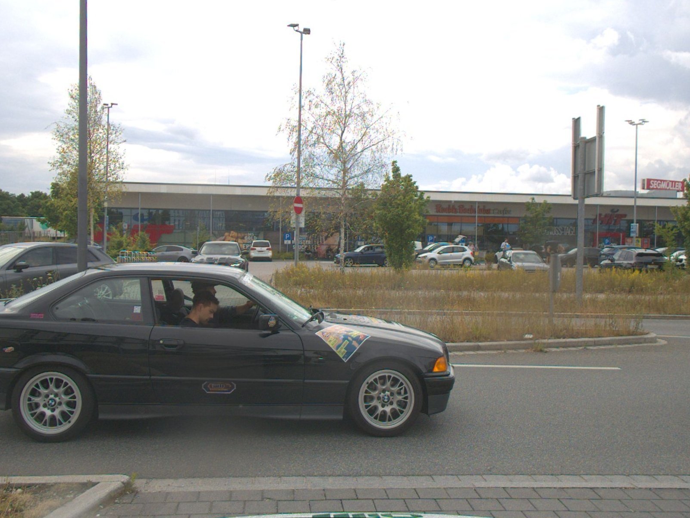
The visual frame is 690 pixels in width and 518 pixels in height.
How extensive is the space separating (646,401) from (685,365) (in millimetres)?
2508

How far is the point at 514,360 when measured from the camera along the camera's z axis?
9.43m

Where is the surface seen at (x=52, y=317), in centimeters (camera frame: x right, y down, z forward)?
(-261, 50, 617)

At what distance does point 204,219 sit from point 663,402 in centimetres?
6324

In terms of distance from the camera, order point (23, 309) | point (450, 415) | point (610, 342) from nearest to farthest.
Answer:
point (23, 309), point (450, 415), point (610, 342)

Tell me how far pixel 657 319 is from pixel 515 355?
7833 mm

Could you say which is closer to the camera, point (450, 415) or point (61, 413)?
point (61, 413)

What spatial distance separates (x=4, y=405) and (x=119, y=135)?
20612mm

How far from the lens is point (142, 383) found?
215 inches

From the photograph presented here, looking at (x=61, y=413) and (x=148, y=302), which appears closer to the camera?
(x=61, y=413)

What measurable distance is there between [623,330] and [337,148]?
43.0 ft

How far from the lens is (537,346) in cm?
1030

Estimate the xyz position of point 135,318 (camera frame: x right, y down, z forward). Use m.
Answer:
(-2.09, 0.57, 6.90)

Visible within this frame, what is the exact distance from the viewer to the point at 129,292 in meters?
6.86

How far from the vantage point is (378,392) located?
5749 millimetres

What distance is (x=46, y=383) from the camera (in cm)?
551

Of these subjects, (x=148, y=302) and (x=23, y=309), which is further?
(x=148, y=302)

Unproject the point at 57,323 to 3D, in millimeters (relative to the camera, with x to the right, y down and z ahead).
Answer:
(-2617, 560, 6293)

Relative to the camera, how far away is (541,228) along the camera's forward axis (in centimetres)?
6618

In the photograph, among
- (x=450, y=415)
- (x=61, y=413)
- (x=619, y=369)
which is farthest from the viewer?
(x=619, y=369)

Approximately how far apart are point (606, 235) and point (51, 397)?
76.1m

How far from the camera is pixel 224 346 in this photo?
559cm

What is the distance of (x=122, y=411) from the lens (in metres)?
5.43
